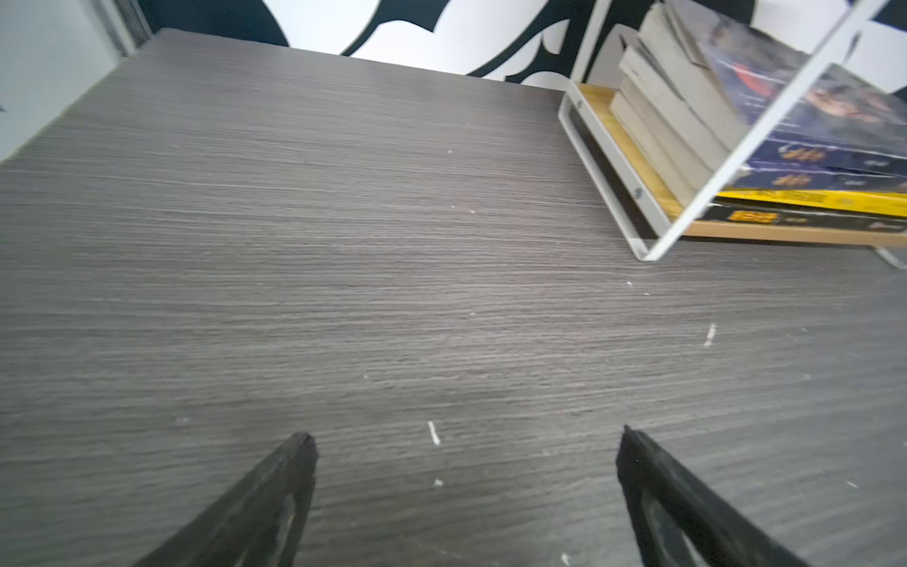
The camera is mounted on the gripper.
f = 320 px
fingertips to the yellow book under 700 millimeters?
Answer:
Yep.
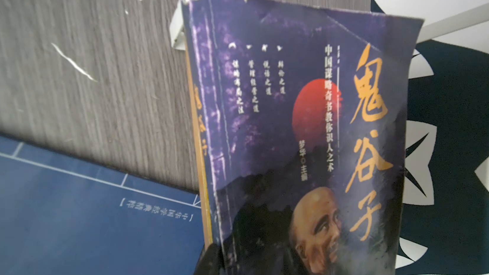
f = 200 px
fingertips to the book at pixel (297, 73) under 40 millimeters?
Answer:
Nope.
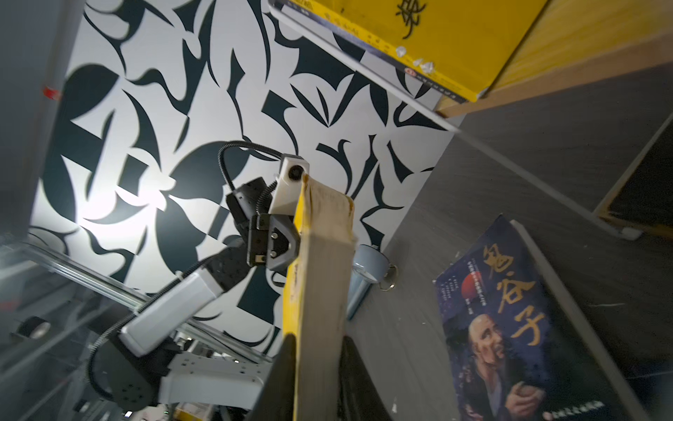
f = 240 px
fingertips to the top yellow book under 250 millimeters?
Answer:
Yep.
